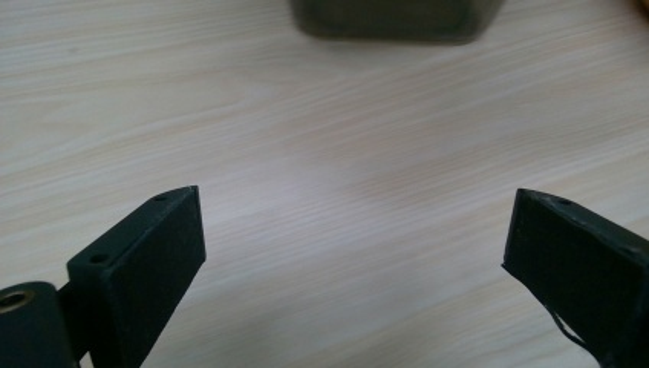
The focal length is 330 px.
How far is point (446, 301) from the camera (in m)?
0.126
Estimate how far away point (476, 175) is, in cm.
15.6
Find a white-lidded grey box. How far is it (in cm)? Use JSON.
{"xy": [394, 20], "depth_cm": 21.6}
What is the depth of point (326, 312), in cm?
12.3
